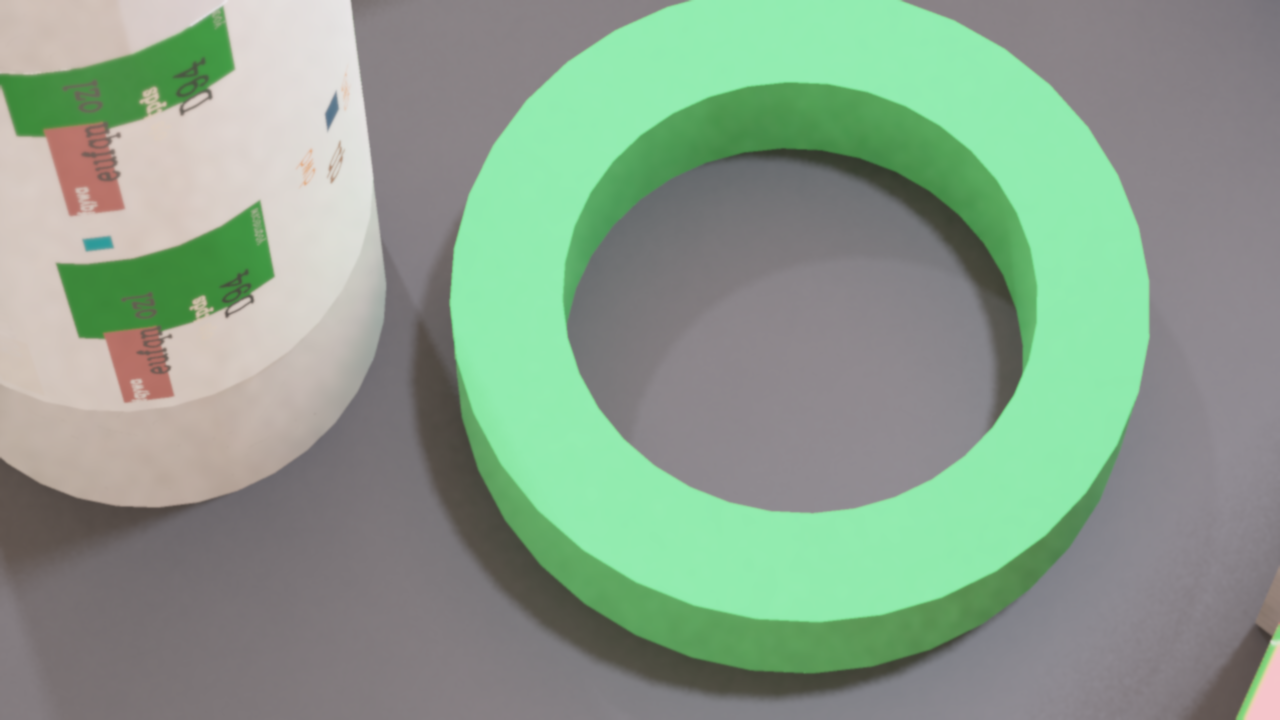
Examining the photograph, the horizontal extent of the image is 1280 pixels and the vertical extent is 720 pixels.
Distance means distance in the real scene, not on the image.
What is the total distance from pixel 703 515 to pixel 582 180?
2.41 inches

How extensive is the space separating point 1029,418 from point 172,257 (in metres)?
0.144

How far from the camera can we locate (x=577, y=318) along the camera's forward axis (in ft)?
2.137

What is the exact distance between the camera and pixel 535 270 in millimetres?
628

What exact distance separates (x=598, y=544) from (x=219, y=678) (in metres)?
0.067

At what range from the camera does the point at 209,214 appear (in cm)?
55.0

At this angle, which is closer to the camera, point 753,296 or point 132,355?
point 132,355

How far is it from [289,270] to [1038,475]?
123mm

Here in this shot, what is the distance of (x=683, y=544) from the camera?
609 mm

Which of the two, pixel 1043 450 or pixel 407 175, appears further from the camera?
pixel 407 175

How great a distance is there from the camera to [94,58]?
19.66 inches

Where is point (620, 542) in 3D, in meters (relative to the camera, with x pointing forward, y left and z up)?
(0.610, 0.003, -0.028)

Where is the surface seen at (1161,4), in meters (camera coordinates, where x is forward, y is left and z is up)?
(0.676, -0.090, 0.061)

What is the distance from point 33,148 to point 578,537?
128 mm

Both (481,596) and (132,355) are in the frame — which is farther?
(481,596)

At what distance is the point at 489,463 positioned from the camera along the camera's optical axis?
24.65 inches

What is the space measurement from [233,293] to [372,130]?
0.096 m

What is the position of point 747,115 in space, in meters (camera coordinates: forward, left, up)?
(0.651, -0.018, 0.041)

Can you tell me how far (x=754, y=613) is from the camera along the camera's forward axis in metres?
0.605

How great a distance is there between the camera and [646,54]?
2.113 ft

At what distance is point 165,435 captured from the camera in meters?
0.611
